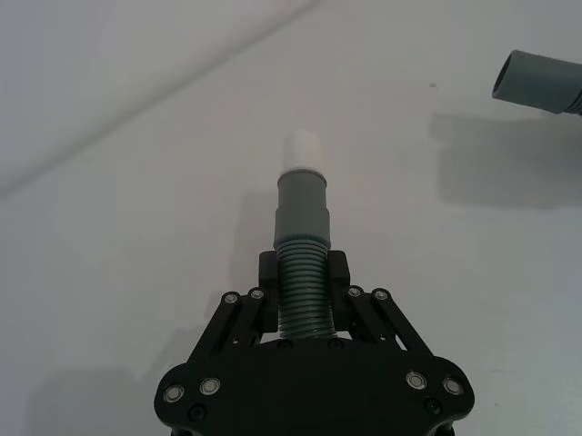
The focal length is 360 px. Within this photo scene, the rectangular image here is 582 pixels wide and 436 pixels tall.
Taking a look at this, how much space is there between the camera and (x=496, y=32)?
0.926 ft

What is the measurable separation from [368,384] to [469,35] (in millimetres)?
289

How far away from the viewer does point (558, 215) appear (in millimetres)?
200

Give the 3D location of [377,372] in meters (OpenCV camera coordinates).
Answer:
(0.024, 0.042, 0.098)

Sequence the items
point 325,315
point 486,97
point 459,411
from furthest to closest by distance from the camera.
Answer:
point 486,97 > point 325,315 > point 459,411

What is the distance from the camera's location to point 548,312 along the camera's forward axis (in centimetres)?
17.4

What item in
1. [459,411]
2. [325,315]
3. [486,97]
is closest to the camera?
[459,411]

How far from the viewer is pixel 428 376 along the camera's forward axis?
97mm

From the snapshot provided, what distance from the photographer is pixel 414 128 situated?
231 mm

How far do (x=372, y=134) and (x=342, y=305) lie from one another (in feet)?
0.418

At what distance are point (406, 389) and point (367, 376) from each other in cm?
1.0

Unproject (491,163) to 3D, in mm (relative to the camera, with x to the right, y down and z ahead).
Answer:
(123, -34, 217)

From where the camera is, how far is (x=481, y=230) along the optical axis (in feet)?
0.638

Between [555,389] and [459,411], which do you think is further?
[555,389]

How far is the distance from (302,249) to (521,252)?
0.123 meters

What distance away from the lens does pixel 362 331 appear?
13.1cm

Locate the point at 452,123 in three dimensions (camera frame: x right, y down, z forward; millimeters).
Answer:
(107, -63, 234)

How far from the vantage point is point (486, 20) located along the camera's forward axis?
28.9cm

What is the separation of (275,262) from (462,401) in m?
0.084

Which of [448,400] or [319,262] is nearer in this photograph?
[448,400]

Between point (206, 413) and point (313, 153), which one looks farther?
point (313, 153)

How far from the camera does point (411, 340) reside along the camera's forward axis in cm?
11.9
